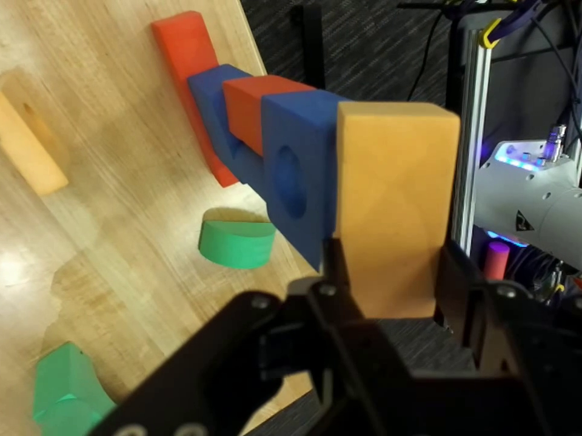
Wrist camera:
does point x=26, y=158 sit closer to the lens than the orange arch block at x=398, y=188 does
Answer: no
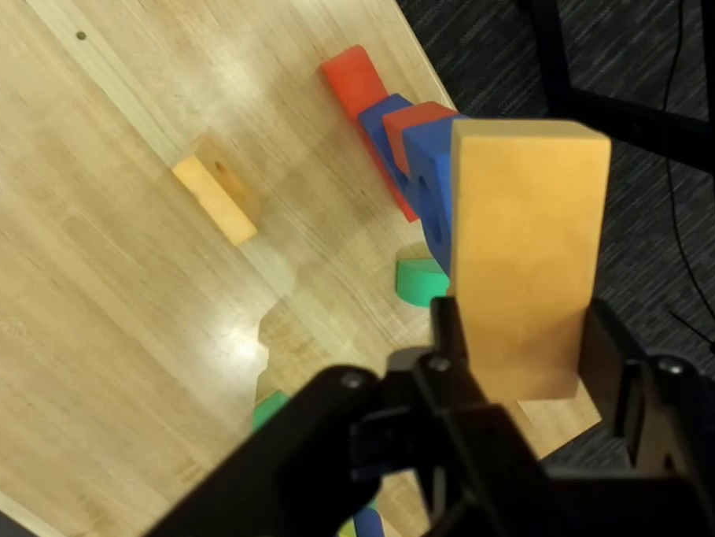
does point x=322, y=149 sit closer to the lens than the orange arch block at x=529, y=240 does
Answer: no
